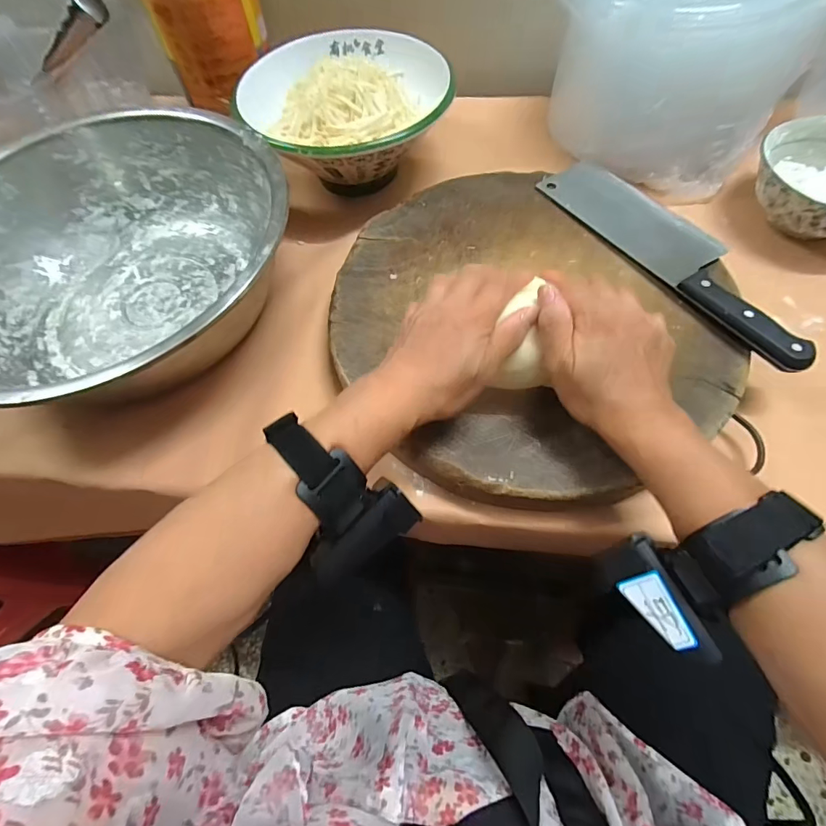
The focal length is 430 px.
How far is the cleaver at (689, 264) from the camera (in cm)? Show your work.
Edge pixels: (562, 171), (815, 358)
Physical span ≈ 28.9 cm
Span in the image = √((815 - 562)² + (358 - 171)²) = 315 px
Depth = focal length × physical span / span in the image = 430 × 28.9 / 315 = 39.5 cm
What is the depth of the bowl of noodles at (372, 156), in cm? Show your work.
Edge pixels: (249, 66), (392, 178)
Physical span ≈ 21.2 cm
Span in the image = √((392 - 249)² + (178 - 66)²) = 182 px
Depth = focal length × physical span / span in the image = 430 × 21.2 / 182 = 50.1 cm
